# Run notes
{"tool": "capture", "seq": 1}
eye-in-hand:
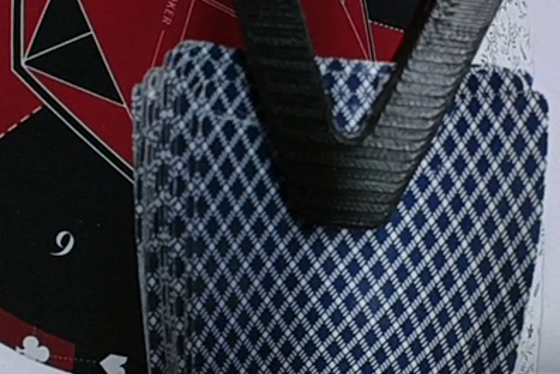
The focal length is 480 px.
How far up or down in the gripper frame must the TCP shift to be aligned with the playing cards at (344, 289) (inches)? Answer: up: 1.2
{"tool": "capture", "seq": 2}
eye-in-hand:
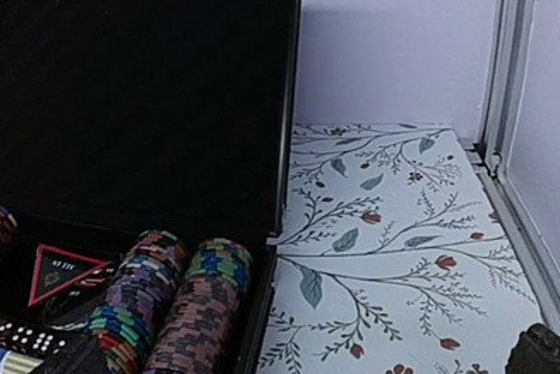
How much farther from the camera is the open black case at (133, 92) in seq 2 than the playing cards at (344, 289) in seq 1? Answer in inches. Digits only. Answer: 10.4
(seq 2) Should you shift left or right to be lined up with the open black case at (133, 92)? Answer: left
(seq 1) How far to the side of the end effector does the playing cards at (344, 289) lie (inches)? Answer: right: 0.2
